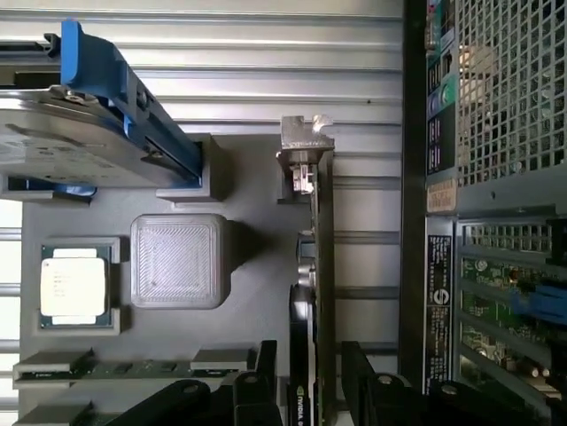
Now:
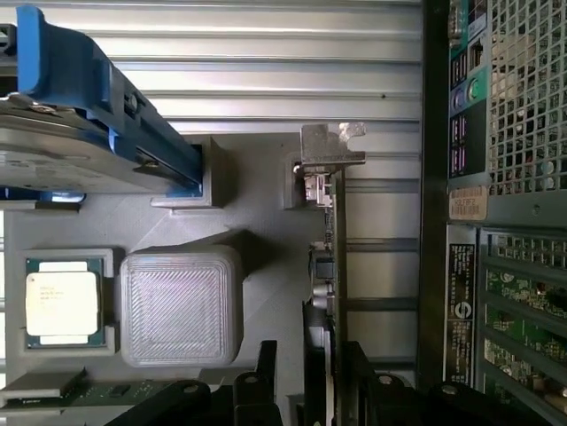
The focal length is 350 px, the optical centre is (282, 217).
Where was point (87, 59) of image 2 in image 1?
[111, 60]
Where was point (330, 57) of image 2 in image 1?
[320, 66]
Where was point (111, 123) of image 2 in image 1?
[126, 112]
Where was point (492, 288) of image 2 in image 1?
[467, 276]
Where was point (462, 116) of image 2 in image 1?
[437, 118]
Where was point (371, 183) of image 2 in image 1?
[358, 180]
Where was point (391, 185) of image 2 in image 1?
[375, 182]
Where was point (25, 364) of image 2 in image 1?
[38, 343]
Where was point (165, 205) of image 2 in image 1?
[168, 196]
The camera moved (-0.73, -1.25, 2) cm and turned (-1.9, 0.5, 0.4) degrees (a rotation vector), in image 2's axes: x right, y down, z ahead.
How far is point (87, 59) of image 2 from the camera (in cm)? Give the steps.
Same point in image 1: (111, 60)
Lens distortion: small
With the camera's turn undone = (111, 60) rotated by (1.9, -0.5, -0.4) degrees = (103, 46)
Shift in x = 103 - 87 = 16 px
Pixels from centre = 103 - 282 = -179 px
Depth = (focal length * move right - pixels from centre * move ahead) / shift = (350 * (-0.73) - (-179) * 2) / 16 = (-255.5 - (-358)) / 16 = 102.5 / 16 = 6.4 cm
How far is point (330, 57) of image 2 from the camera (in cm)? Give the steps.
Same point in image 1: (320, 66)
Lens distortion: small
With the camera's turn undone = (320, 66) rotated by (1.9, -0.5, -0.4) degrees = (316, 52)
Shift in x = 316 - 330 = -14 px
Pixels from centre = 316 - 282 = 34 px
Depth = (focal length * move right - pixels from centre * move ahead) / shift = (350 * (-0.73) - 34 * 2) / (-14) = (-255.5 - 68) / (-14) = -323.5 / (-14) = 23.1 cm
